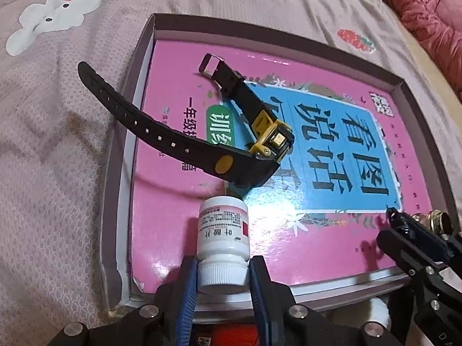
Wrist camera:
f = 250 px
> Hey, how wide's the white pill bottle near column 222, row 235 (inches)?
Around 1.0 inches
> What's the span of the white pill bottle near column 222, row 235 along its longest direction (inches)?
Around 1.9 inches
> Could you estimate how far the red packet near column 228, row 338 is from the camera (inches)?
Around 5.3 inches
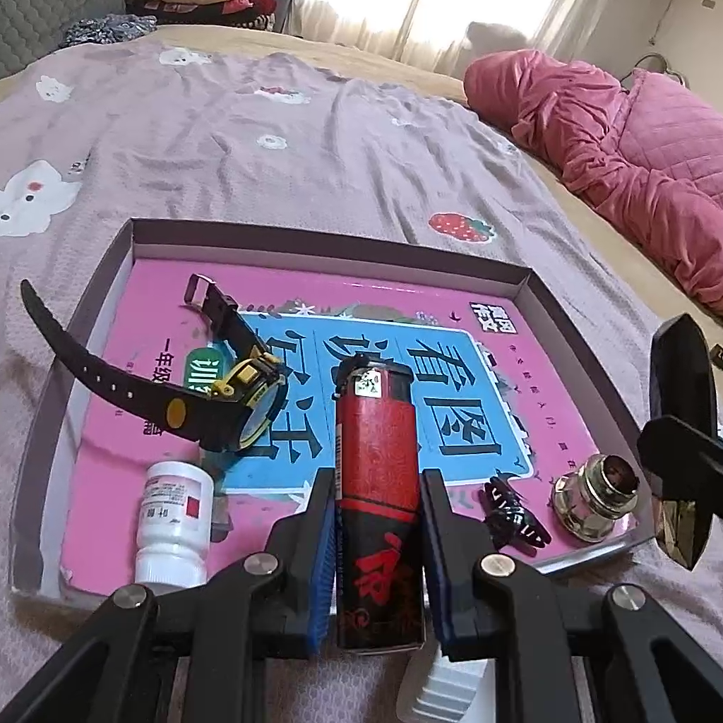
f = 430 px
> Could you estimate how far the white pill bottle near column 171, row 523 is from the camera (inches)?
Around 5.0 inches
